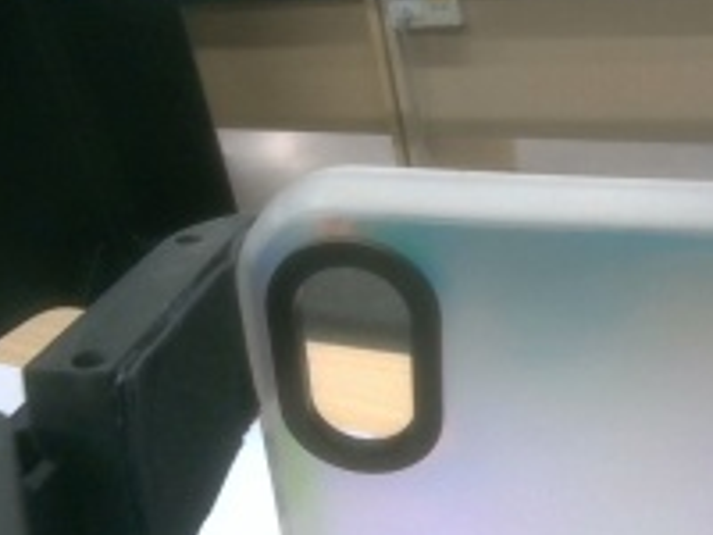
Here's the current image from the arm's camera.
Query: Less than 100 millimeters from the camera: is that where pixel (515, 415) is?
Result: Yes
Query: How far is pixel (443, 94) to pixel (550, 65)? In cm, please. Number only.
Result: 26.9
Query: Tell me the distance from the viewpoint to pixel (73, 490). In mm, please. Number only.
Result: 78
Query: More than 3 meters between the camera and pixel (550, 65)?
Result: No
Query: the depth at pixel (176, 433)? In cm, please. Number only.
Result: 8.2
